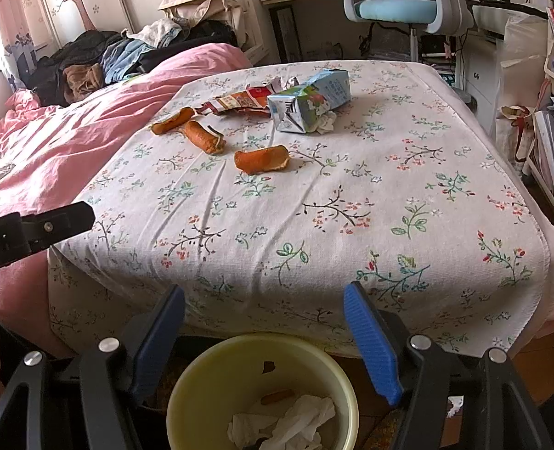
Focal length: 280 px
Which is at less depth: the spot at <32, 111> or the spot at <230, 322>?
The spot at <230, 322>.
Which one is less deep in the scene, the yellow bin at <191, 378> or the spot at <159, 204>?
The spot at <159, 204>.
Based on this photo, what's the distance between the spot at <112, 21> and the yellow bin at <191, 378>?
1576 millimetres.
Is the spot at <379, 406> or the spot at <316, 236> the nearer one?
The spot at <316, 236>.
Distance, the spot at <230, 322> to the spot at <32, 111>?
1275 millimetres.
